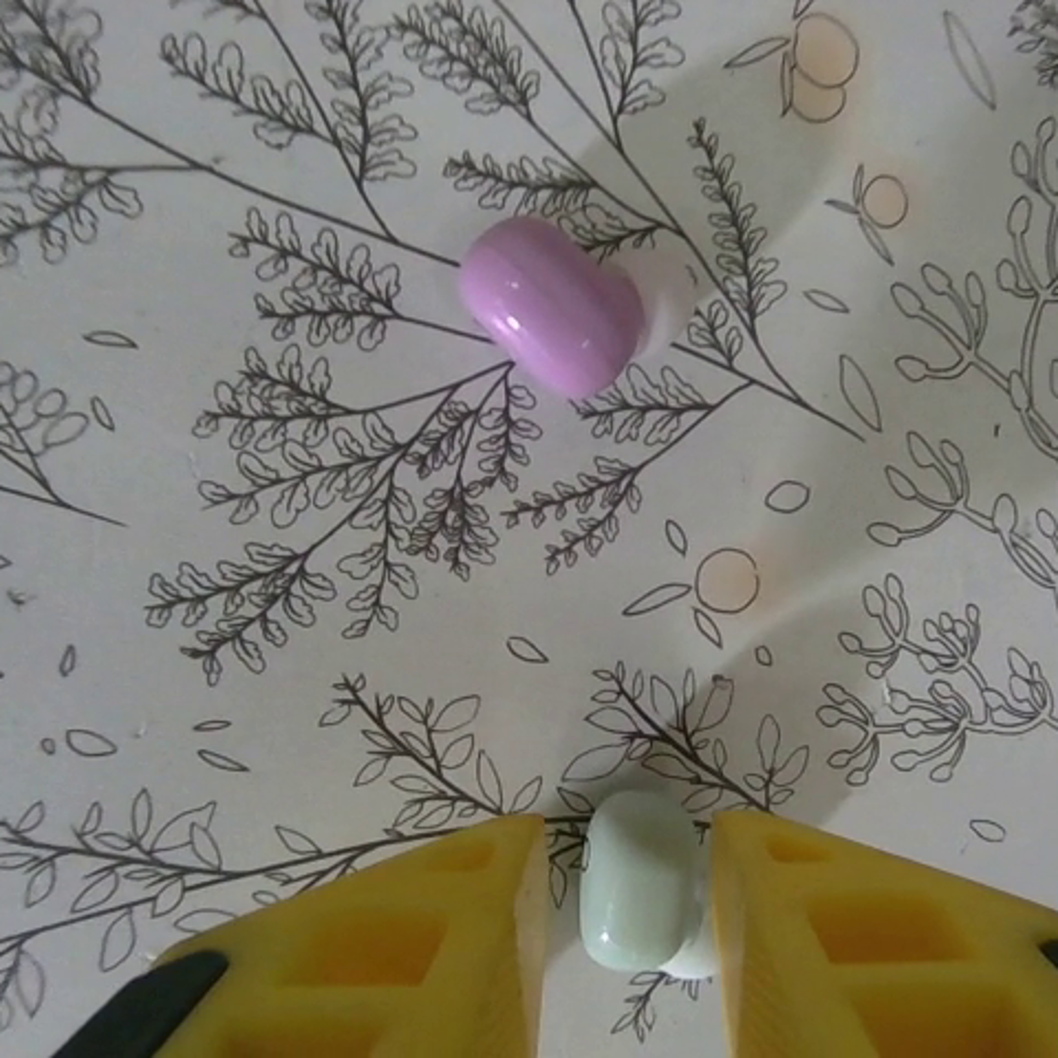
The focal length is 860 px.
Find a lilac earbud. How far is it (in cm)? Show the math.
Location: (567, 318)
Endpoints: (535, 375), (582, 252)
Size in pixels = √((582 - 535)² + (375 - 252)²) = 132 px
Actual size ≈ 1.4 cm
Depth = focal length × actual size / size in pixels = 860 × 1.4 / 132 = 9.1 cm
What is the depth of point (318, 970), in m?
0.066
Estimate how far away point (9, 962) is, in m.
0.096
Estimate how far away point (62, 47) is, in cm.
8.9
